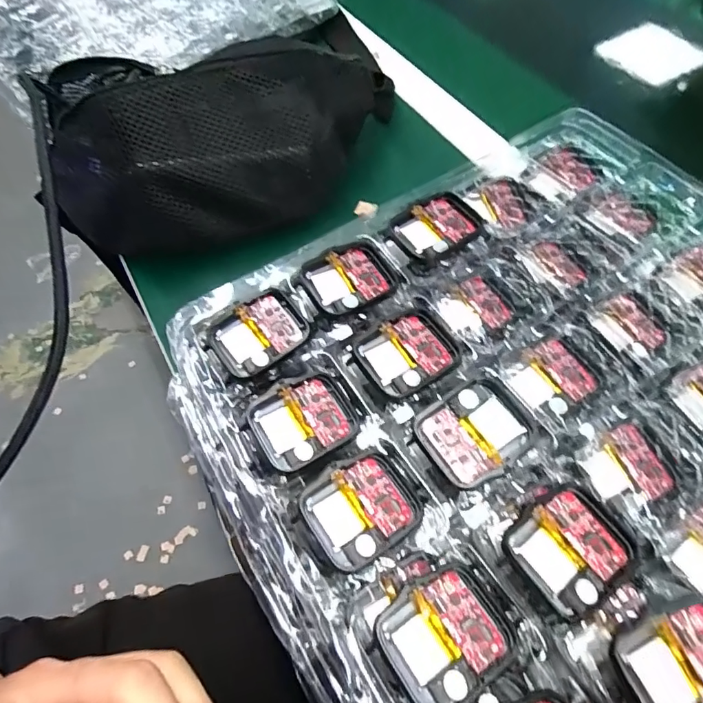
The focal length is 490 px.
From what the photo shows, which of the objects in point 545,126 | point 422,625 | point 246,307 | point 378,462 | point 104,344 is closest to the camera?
point 422,625

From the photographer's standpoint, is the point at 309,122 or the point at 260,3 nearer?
the point at 309,122

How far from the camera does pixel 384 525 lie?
192mm

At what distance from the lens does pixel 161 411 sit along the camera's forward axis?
1.10m

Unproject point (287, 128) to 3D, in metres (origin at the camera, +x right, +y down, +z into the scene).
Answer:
(-0.047, -0.162, 0.352)

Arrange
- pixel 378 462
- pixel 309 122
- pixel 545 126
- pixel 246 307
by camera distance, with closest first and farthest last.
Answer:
pixel 378 462, pixel 246 307, pixel 545 126, pixel 309 122

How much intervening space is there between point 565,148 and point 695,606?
257 mm

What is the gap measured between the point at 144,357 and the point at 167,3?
84.5cm

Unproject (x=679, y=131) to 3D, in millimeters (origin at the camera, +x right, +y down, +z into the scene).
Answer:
(696, -466, 1037)

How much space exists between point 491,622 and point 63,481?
1.14 m

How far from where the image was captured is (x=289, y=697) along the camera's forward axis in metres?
0.47

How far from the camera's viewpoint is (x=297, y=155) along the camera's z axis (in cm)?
35.8

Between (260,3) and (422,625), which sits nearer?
(422,625)

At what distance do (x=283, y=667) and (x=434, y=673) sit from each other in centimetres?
39.1

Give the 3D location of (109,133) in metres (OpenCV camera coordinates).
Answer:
(-0.166, -0.149, 0.332)

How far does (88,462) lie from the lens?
1074 millimetres

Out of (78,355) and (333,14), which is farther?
(78,355)

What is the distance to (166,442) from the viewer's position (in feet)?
3.49

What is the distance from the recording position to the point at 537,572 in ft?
0.57

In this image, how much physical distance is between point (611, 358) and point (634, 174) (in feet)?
0.43

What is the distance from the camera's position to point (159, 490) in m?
1.02

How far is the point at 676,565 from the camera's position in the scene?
189mm

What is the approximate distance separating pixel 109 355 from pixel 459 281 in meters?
1.11
